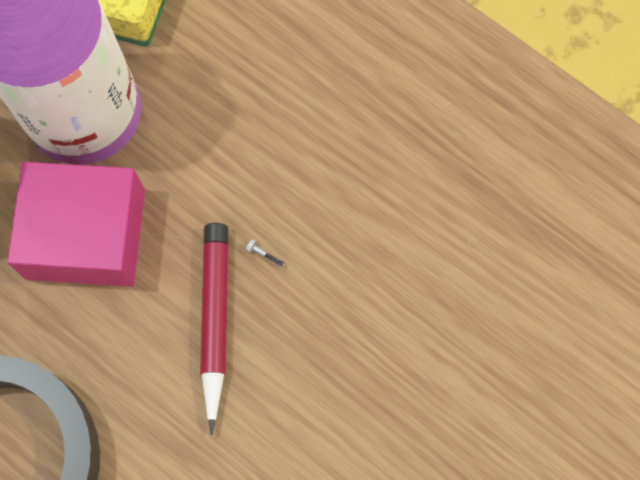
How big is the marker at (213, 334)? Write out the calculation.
Actual size ≈ 10.9 cm
Opposite edges: (211, 434), (216, 223)
Apparent size = √((216 - 211)² + (434 - 223)²) = 211 px
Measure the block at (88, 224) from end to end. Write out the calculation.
Actual size ≈ 6.4 cm
Opposite edges: (14, 219), (140, 228)
Apparent size = √((140 - 14)² + (228 - 219)²) = 126 px
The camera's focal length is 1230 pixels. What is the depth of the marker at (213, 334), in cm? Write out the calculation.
Distance = focal length × actual size / apparent size = 1230 × 10.9 / 211 = 63.5 cm
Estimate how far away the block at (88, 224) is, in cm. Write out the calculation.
Distance = focal length × actual size / apparent size = 1230 × 6.4 / 126 = 62.5 cm
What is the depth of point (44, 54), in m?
0.542
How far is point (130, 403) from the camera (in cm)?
63.0
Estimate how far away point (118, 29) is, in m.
0.670
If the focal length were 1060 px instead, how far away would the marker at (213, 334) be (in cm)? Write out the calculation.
Distance = focal length × actual size / apparent size = 1060 × 10.9 / 211 = 54.8 cm
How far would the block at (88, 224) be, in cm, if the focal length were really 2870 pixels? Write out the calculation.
Distance = focal length × actual size / apparent size = 2870 × 6.4 / 126 = 145.8 cm
